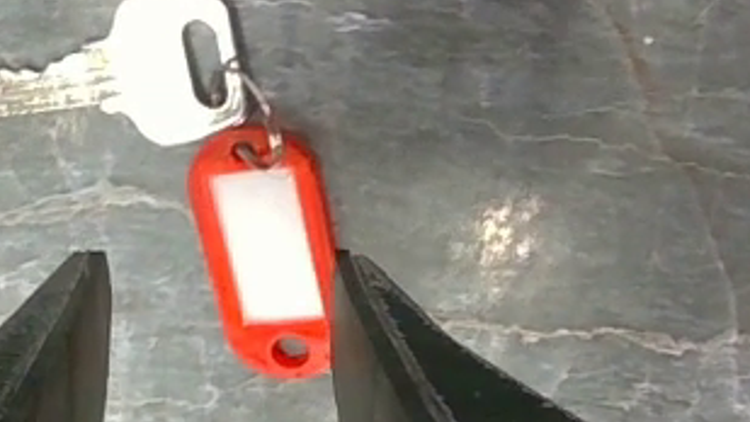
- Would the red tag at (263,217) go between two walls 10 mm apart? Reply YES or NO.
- NO
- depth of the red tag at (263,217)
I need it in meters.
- around 0.173 m
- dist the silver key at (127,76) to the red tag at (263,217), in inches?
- around 1.3 in
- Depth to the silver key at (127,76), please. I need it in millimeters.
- around 171 mm
